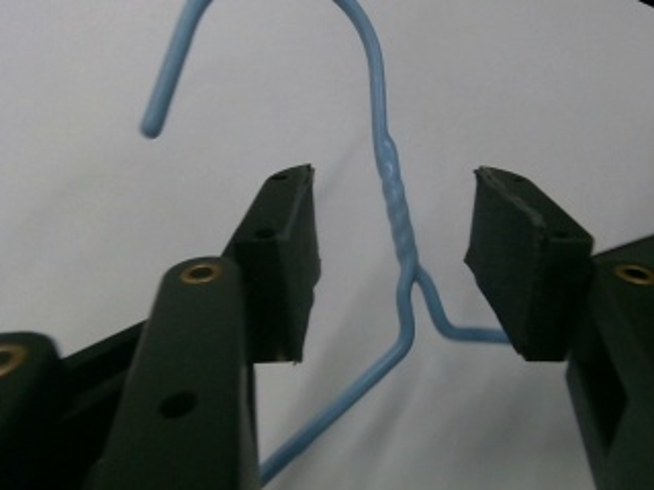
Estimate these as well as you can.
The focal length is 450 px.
depth difference (the surface at column 419, row 37 farther than the surface at column 256, row 237): 16.7 cm.
distance from camera to the surface at column 638, row 64: 25.9 cm.
the surface at column 82, row 23 distance from viewpoint: 23.5 cm.
direct distance the surface at column 82, row 23–the surface at column 419, row 37: 17.7 cm.
